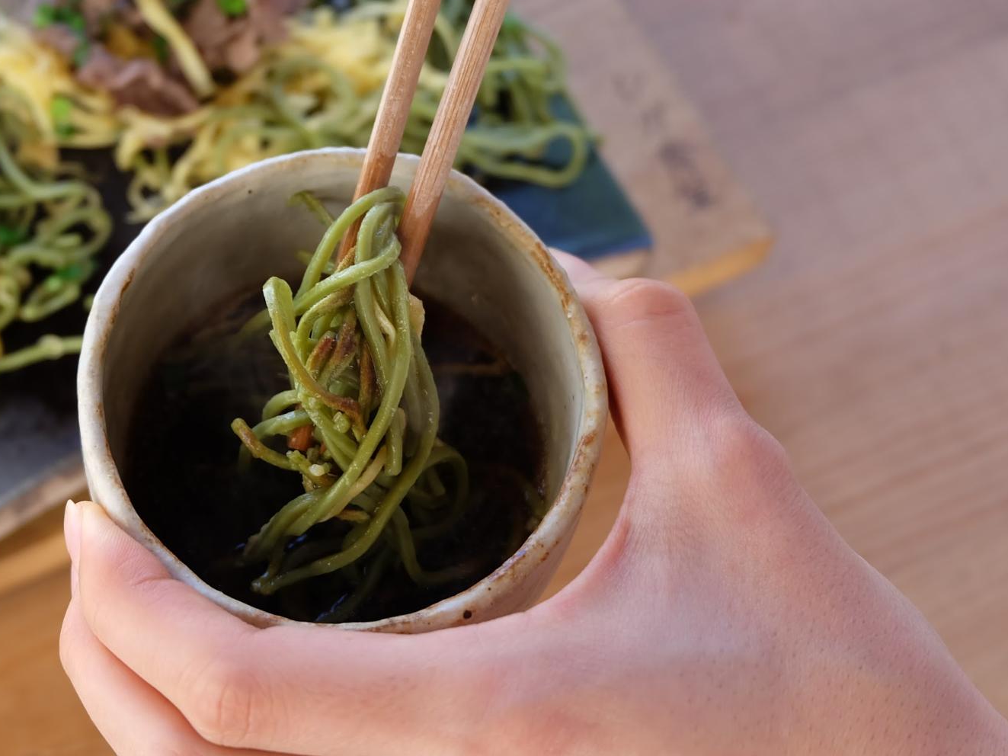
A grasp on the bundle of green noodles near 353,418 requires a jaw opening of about 3.0 cm.
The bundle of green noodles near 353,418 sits 23.6 cm from the camera.
